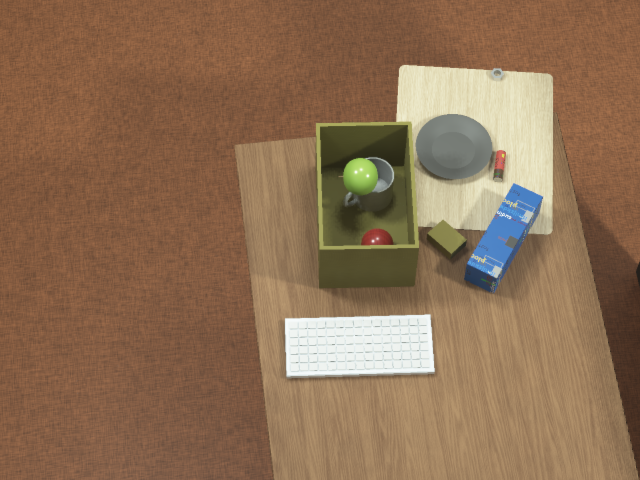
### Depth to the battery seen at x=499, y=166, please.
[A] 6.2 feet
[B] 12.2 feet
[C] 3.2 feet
B

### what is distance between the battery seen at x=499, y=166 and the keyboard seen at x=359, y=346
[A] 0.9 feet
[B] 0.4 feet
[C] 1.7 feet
C

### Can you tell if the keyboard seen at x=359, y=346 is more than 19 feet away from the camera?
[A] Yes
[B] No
B

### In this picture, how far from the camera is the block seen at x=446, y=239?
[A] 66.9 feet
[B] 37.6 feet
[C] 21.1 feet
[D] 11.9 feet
D

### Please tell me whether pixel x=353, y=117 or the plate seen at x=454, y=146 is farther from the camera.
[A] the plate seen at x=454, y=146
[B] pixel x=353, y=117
B

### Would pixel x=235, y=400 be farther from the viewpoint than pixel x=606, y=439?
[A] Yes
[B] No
A

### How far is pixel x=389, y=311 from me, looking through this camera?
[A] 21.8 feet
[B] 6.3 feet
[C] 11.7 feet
C

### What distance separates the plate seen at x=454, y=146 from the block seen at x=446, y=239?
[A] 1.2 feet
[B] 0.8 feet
B

